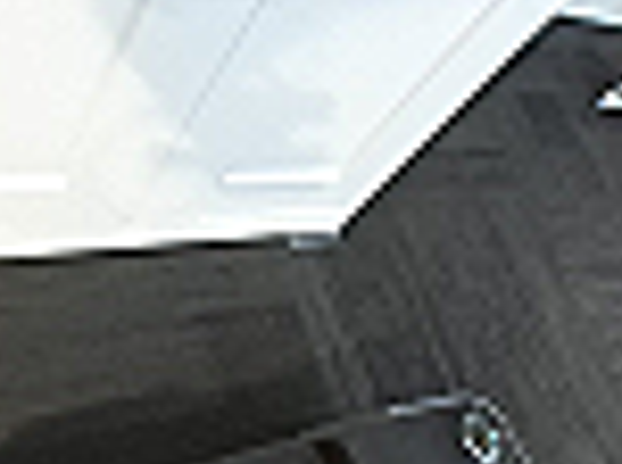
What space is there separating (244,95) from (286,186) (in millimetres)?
255

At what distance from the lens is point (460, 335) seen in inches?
53.17

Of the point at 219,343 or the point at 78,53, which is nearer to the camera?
the point at 78,53

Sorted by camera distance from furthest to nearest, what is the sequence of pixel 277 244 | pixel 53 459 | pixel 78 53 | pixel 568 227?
pixel 568 227 → pixel 277 244 → pixel 53 459 → pixel 78 53

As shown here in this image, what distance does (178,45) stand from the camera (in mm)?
715

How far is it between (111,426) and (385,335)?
48.8 cm

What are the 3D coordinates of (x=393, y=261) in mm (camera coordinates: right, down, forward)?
(153, 53, 1359)

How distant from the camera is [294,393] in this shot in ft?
3.69

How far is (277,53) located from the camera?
77.5 centimetres

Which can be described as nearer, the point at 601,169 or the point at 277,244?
the point at 277,244

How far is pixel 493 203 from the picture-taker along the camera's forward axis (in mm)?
1589

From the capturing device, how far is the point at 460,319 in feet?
4.49

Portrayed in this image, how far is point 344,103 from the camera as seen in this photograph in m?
0.91

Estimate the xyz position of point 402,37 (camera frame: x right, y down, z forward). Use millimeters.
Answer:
(102, -217, 821)

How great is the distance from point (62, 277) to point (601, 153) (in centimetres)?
143.4

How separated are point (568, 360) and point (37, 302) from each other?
0.99 metres

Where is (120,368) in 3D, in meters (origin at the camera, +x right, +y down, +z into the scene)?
(-0.252, 0.182, 1.013)

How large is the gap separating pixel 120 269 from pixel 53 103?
0.40 metres

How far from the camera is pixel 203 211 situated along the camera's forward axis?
103.8 centimetres

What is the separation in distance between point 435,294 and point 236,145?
60.4 cm

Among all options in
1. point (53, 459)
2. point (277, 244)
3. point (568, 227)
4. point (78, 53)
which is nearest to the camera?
point (78, 53)

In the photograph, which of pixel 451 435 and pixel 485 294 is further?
pixel 485 294

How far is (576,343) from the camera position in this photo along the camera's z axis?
58.37 inches
